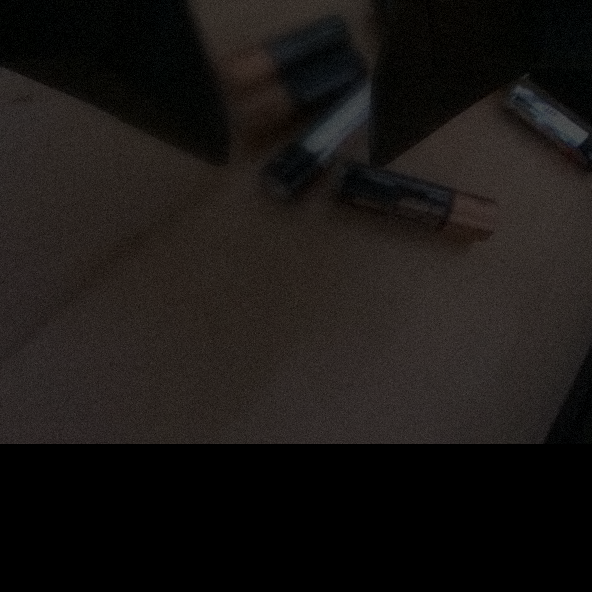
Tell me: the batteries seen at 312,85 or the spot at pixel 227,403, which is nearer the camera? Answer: That would be the spot at pixel 227,403.
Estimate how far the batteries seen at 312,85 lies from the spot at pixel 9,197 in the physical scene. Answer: Around 89 mm.
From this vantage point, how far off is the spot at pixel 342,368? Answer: Roughly 103 mm.
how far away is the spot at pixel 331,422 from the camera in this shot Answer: It's about 98 mm away.
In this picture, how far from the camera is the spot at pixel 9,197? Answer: It's 110 mm away.
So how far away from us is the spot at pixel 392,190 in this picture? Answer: Roughly 114 mm from the viewpoint.
